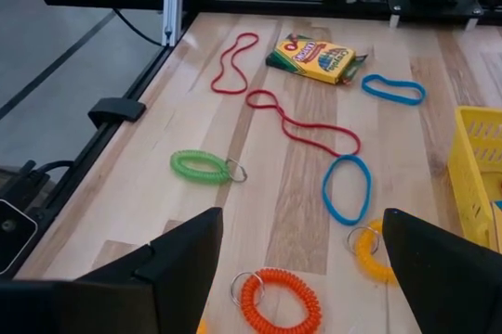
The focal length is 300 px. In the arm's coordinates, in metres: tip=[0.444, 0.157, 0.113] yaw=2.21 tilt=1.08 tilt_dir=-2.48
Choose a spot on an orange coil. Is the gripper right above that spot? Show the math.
Orange coil: at (275, 276)
Spot straight below the gripper: (297, 316)
Error right in the image ≈ -0.015 m
Error up in the image ≈ 0.025 m
Image right, in the arm's axes = (cos(yaw), sin(yaw)) = (cos(2.21), sin(2.21)) = (-0.597, 0.803)
Image up, in the arm's axes = (-sin(yaw), cos(yaw)) = (-0.803, -0.597)
Move = error right × image right + error up × image up = -0.015 × (-0.597, 0.803) + 0.025 × (-0.803, -0.597) = (-0.011, -0.027) m
Goal = tip + move = (0.444, 0.157) + (-0.011, -0.027) = (0.433, 0.130) m
Length of the move = √((-0.011)² + (-0.027)²) = 0.029 m
Lined up (within 0.02 m)? 0.029 ≥ 0.02, so no
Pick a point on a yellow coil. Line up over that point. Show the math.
Yellow coil: at (380, 273)
Spot straight below the gripper: (297, 316)
Error right in the image ≈ 0.060 m
Error up in the image ≈ 0.027 m
Image right, in the arm's axes = (cos(yaw), sin(yaw)) = (cos(2.21), sin(2.21)) = (-0.597, 0.803)
Image up, in the arm's axes = (-sin(yaw), cos(yaw)) = (-0.803, -0.597)
Move = error right × image right + error up × image up = 0.060 × (-0.597, 0.803) + 0.027 × (-0.803, -0.597) = (-0.058, 0.032) m
Goal = tip + move = (0.444, 0.157) + (-0.058, 0.032) = (0.386, 0.189) m
Length of the move = √((-0.058)² + 0.032²) = 0.066 m
Lined up already (within 0.02 m)? 0.066 ≥ 0.02, so no
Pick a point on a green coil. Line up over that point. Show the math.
Green coil: at (188, 156)
Spot straight below the gripper: (297, 316)
Error right in the image ≈ -0.099 m
Error up in the image ≈ 0.141 m
Image right, in the arm's axes = (cos(yaw), sin(yaw)) = (cos(2.21), sin(2.21)) = (-0.597, 0.803)
Image up, in the arm's axes = (-sin(yaw), cos(yaw)) = (-0.803, -0.597)
Move = error right × image right + error up × image up = -0.099 × (-0.597, 0.803) + 0.141 × (-0.803, -0.597) = (-0.054, -0.164) m
Goal = tip + move = (0.444, 0.157) + (-0.054, -0.164) = (0.390, -0.007) m
Length of the move = √((-0.054)² + (-0.164)²) = 0.173 m
Lined up already (within 0.02 m)? 0.173 ≥ 0.02, so no
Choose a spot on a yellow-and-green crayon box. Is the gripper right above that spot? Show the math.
Yellow-and-green crayon box: at (316, 59)
Spot straight below the gripper: (297, 316)
Error right in the image ≈ 0.037 m
Error up in the image ≈ 0.290 m
Image right, in the arm's axes = (cos(yaw), sin(yaw)) = (cos(2.21), sin(2.21)) = (-0.597, 0.803)
Image up, in the arm's axes = (-sin(yaw), cos(yaw)) = (-0.803, -0.597)
Move = error right × image right + error up × image up = 0.037 × (-0.597, 0.803) + 0.290 × (-0.803, -0.597) = (-0.255, -0.143) m
Goal = tip + move = (0.444, 0.157) + (-0.255, -0.143) = (0.189, 0.014) m
Length of the move = √((-0.255)² + (-0.143)²) = 0.292 m
Lined up (within 0.02 m)? 0.292 ≥ 0.02, so no
